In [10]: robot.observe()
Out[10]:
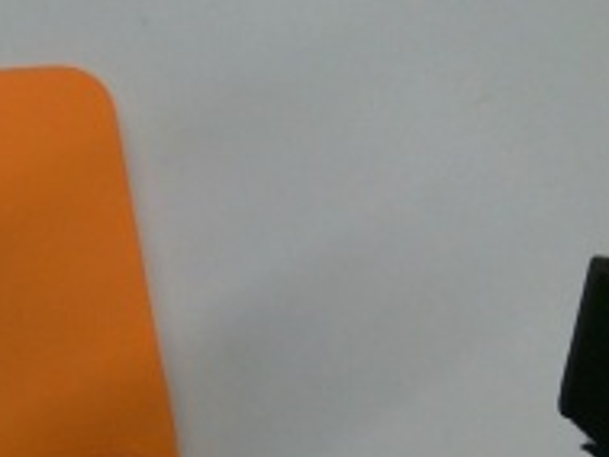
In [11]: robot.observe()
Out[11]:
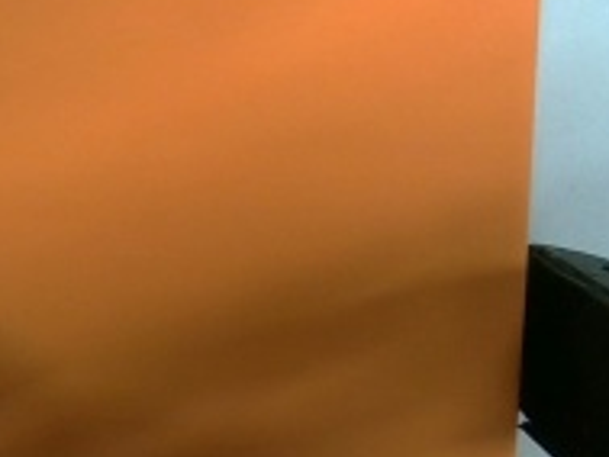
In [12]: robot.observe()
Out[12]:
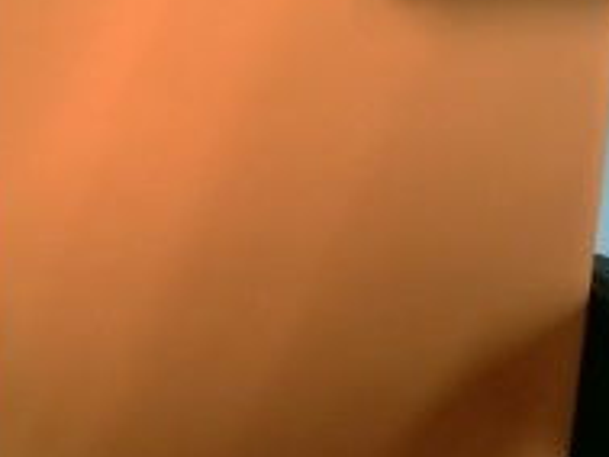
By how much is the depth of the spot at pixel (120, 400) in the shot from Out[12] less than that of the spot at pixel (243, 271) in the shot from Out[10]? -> 10.9 centimetres
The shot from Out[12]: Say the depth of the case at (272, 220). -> 8.3 centimetres
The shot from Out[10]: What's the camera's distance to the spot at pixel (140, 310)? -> 17.0 centimetres
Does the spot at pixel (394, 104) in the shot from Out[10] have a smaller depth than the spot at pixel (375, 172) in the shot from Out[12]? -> no
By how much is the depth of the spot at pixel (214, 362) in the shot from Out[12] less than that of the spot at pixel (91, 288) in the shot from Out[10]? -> 8.2 centimetres
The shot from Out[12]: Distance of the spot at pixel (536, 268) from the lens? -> 8.9 centimetres
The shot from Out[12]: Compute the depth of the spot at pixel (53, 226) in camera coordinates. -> 8.2 centimetres
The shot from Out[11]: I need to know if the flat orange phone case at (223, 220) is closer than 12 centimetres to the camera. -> yes
